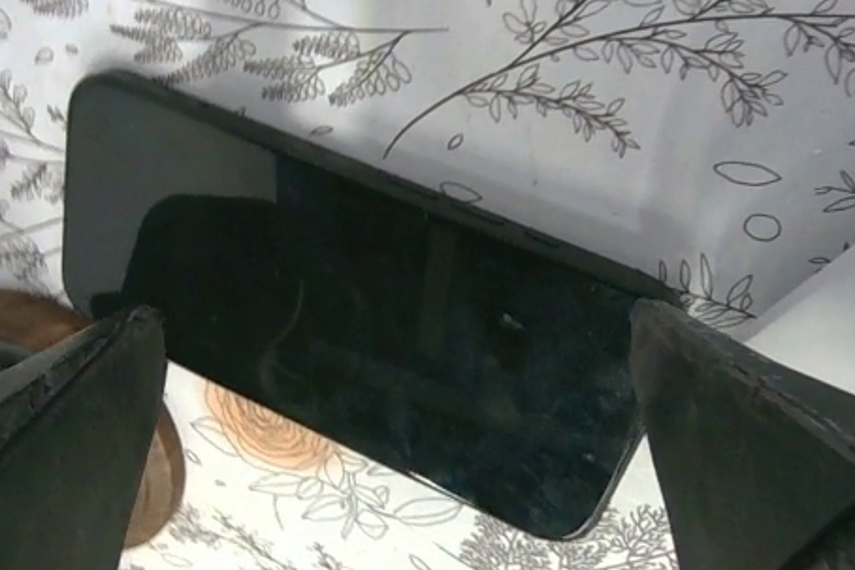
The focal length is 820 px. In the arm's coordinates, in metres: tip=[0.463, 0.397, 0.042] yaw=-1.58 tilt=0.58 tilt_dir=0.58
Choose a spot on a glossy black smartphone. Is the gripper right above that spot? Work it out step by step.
Glossy black smartphone: pixel (390, 315)
Spot straight below the gripper: (439, 265)
Offset right in the picture ≈ -0.011 m
Offset up in the picture ≈ -0.014 m
Picture right, in the arm's axes = (cos(yaw), sin(yaw)) = (cos(-1.58), sin(-1.58)) = (-0.009, -1.000)
Picture up, in the arm's axes = (-sin(yaw), cos(yaw)) = (1.000, -0.009)
Move = offset right × picture right + offset up × picture up = -0.011 × (-0.009, -1.000) + (-0.014) × (1.000, -0.009) = (-0.014, 0.011) m
Target = tip + move = (0.463, 0.397) + (-0.014, 0.011) = (0.449, 0.408) m
Length of the move = √((-0.014)² + 0.011²) = 0.018 m
Lined up (within 0.02 m)? 0.018 < 0.02, so yes
